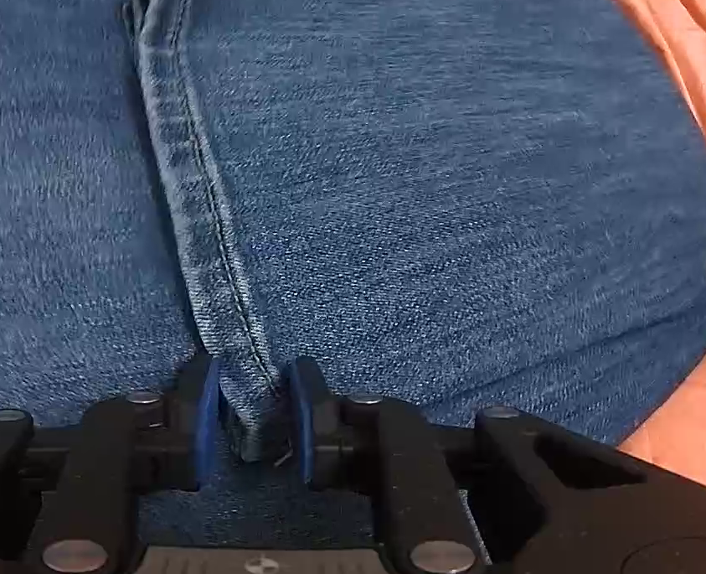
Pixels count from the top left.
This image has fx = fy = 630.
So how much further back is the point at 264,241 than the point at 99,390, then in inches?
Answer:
Roughly 1.1 inches.
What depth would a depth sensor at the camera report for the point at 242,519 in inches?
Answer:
Roughly 5.0 inches.
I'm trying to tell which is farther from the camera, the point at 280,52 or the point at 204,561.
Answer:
The point at 280,52.
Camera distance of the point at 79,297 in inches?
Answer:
Roughly 5.1 inches.
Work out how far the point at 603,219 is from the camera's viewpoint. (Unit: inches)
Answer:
Roughly 8.1 inches.
